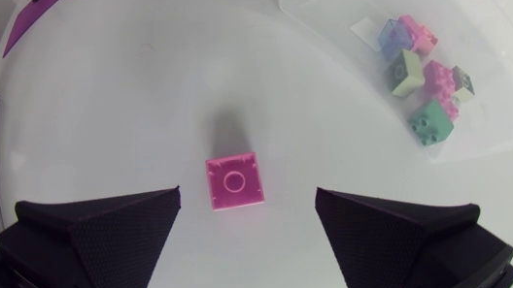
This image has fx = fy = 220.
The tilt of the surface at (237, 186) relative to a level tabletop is 5 degrees.
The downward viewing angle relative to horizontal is 75 degrees.
